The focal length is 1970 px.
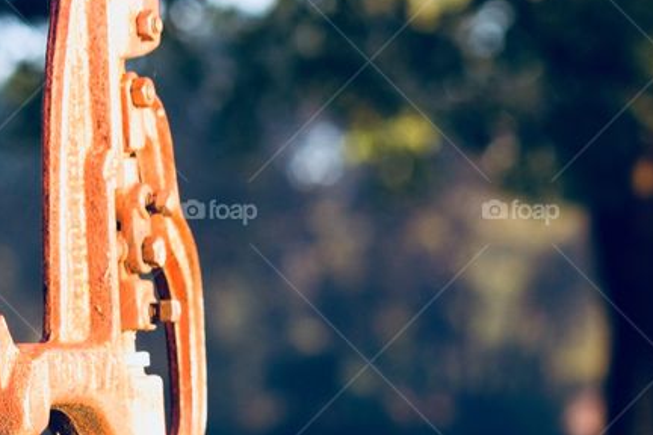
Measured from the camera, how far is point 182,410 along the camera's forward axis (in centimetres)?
397

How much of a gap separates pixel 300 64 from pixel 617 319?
3.88 metres

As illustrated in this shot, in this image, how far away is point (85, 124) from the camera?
12.1 feet

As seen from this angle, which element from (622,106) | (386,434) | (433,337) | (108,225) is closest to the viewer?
(108,225)

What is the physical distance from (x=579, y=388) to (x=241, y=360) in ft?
28.8

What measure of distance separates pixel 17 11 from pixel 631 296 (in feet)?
18.2

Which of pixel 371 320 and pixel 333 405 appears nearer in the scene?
pixel 333 405

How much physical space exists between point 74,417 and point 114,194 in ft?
1.40

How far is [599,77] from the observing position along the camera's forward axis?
10709 mm

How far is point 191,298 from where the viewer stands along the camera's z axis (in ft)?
12.9

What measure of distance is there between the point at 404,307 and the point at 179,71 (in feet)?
86.3

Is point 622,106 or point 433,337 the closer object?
point 622,106

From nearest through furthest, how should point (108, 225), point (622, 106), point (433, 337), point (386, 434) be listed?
point (108, 225) → point (622, 106) → point (386, 434) → point (433, 337)

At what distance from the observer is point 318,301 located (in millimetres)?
38376

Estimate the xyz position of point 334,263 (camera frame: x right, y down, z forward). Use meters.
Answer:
(0.16, 0.92, 39.19)

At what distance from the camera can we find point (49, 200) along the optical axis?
3.60 metres

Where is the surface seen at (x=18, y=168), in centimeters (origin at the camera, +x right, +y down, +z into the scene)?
(-646, -104, 4114)

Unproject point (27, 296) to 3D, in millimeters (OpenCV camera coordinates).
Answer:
(-6156, 1637, 40370)

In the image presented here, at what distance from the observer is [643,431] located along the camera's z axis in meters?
13.8

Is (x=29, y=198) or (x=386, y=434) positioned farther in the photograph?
(x=29, y=198)

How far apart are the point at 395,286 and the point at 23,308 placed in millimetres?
7468

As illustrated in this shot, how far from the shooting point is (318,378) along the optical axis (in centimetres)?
3319

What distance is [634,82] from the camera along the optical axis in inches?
420
